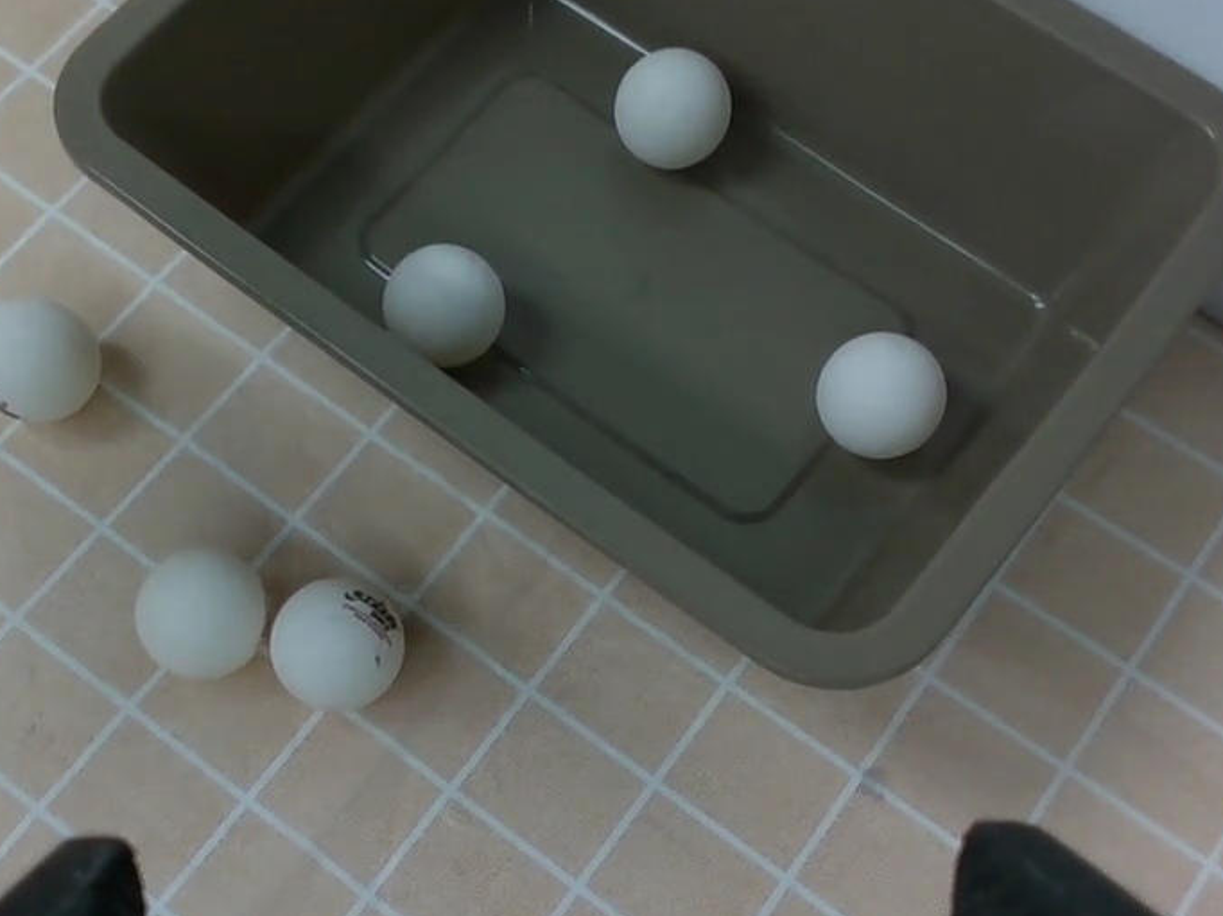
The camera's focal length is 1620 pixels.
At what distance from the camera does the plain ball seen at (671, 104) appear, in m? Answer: 0.552 meters
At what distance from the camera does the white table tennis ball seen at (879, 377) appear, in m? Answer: 0.512 meters
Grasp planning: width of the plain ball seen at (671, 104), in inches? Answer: 1.6 inches
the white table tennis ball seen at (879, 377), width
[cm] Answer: 4.0 centimeters
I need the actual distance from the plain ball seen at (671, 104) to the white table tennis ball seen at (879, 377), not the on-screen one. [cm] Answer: 12.1 centimeters
